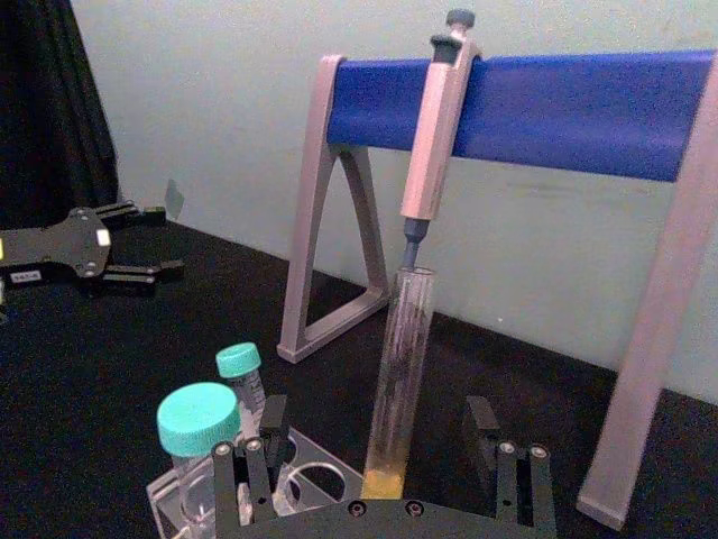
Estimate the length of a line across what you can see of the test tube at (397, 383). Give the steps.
Real size ≈ 1.7 cm
Opposite edges: (378, 380), (419, 387)
Size in the image = √((419 − 378)² + (387 − 380)²) = 42 px
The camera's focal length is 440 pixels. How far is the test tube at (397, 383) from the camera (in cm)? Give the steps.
Distance = focal length × real size ÷ size in the image = 440 × 1.7 ÷ 42 = 17.8 cm
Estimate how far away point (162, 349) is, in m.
0.450
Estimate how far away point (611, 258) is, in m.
0.388
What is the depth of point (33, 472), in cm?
31.1
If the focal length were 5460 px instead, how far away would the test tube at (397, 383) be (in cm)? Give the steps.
Distance = focal length × real size ÷ size in the image = 5460 × 1.7 ÷ 42 = 221.0 cm
